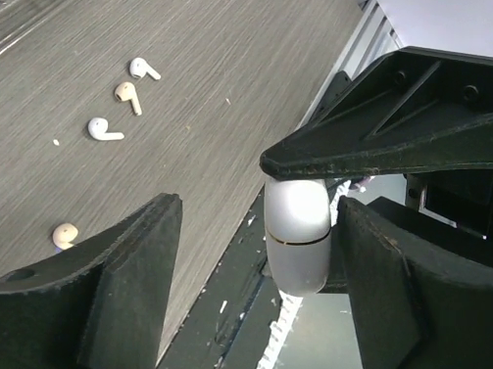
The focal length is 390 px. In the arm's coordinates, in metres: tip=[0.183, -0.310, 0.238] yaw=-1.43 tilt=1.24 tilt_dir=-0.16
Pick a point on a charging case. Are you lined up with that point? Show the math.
Charging case: at (297, 232)
Where the gripper would land, going straight down: (257, 202)
Gap right in the image ≈ -0.007 m (measured parallel to the ground, though from here the point appears right of the landing spot)
Gap up in the image ≈ -0.012 m
Image right, in the arm's axes = (cos(yaw), sin(yaw)) = (cos(-1.43), sin(-1.43)) = (0.140, -0.990)
Image up, in the arm's axes = (-sin(yaw), cos(yaw)) = (0.990, 0.140)
Move = gap right × image right + gap up × image up = -0.007 × (0.140, -0.990) + (-0.012) × (0.990, 0.140) = (-0.013, 0.005) m
Goal = tip + move = (0.183, -0.310) + (-0.013, 0.005) = (0.170, -0.305) m
Distance to move = √((-0.013)² + 0.005²) = 0.014 m
Lined up (within 0.02 m)? 0.014 < 0.02, so yes
